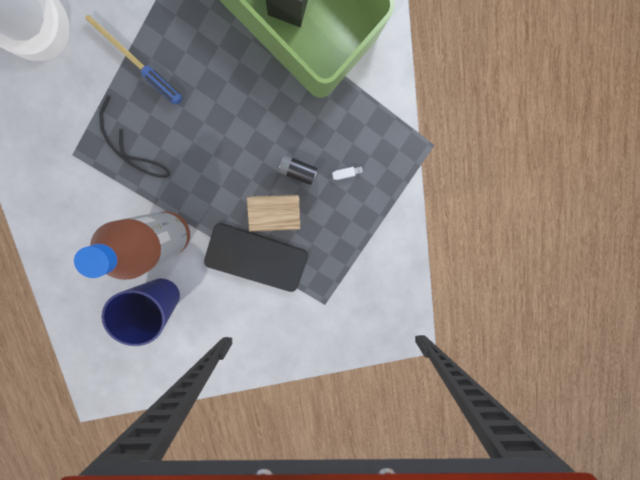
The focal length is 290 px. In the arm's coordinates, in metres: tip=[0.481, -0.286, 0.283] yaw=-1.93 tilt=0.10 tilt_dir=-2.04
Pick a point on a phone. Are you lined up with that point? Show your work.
Phone: at (255, 257)
Where the gripper would land: (304, 245)
Gap right in the image ≈ -0.074 m
Gap up in the image ≈ -0.015 m
Image right, in the arm's axes = (cos(yaw), sin(yaw)) = (cos(-1.93), sin(-1.93)) = (-0.352, -0.936)
Image up, in the arm's axes = (-sin(yaw), cos(yaw)) = (0.936, -0.352)
Move = gap right × image right + gap up × image up = -0.074 × (-0.352, -0.936) + (-0.015) × (0.936, -0.352) = (0.012, 0.075) m
Goal = tip + move = (0.481, -0.286) + (0.012, 0.075) = (0.493, -0.211) m
Length of the move = √(0.012² + 0.075²) = 0.076 m
Lined up (within 0.02 m)? 0.076 ≥ 0.02, so no
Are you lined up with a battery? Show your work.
Battery: at (297, 170)
Where the gripper would land: (304, 245)
Gap right in the image ≈ -0.009 m
Gap up in the image ≈ 0.111 m
Image right, in the arm's axes = (cos(yaw), sin(yaw)) = (cos(-1.93), sin(-1.93)) = (-0.352, -0.936)
Image up, in the arm's axes = (-sin(yaw), cos(yaw)) = (0.936, -0.352)
Move = gap right × image right + gap up × image up = -0.009 × (-0.352, -0.936) + 0.111 × (0.936, -0.352) = (0.107, -0.031) m
Goal = tip + move = (0.481, -0.286) + (0.107, -0.031) = (0.588, -0.317) m
Length of the move = √(0.107² + (-0.031)²) = 0.111 m
Lined up (within 0.02 m)? 0.111 ≥ 0.02, so no
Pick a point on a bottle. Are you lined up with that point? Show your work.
Bottle: at (132, 245)
Where the gripper would land: (304, 245)
Gap right in the image ≈ -0.181 m
Gap up in the image ≈ 0.032 m
Image right, in the arm's axes = (cos(yaw), sin(yaw)) = (cos(-1.93), sin(-1.93)) = (-0.352, -0.936)
Image up, in the arm's axes = (-sin(yaw), cos(yaw)) = (0.936, -0.352)
Move = gap right × image right + gap up × image up = -0.181 × (-0.352, -0.936) + 0.032 × (0.936, -0.352) = (0.094, 0.158) m
Goal = tip + move = (0.481, -0.286) + (0.094, 0.158) = (0.575, -0.128) m
Length of the move = √(0.094² + 0.158²) = 0.184 m
Lined up (within 0.02 m)? 0.184 ≥ 0.02, so no
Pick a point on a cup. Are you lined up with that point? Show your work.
Cup: at (140, 312)
Where the gripper would land: (304, 245)
Gap right in the image ≈ -0.239 m
Gap up in the image ≈ -0.088 m
Image right, in the arm's axes = (cos(yaw), sin(yaw)) = (cos(-1.93), sin(-1.93)) = (-0.352, -0.936)
Image up, in the arm's axes = (-sin(yaw), cos(yaw)) = (0.936, -0.352)
Move = gap right × image right + gap up × image up = -0.239 × (-0.352, -0.936) + (-0.088) × (0.936, -0.352) = (0.002, 0.255) m
Goal = tip + move = (0.481, -0.286) + (0.002, 0.255) = (0.483, -0.031) m
Length of the move = √(0.002² + 0.255²) = 0.255 m
Lined up (within 0.02 m)? 0.255 ≥ 0.02, so no
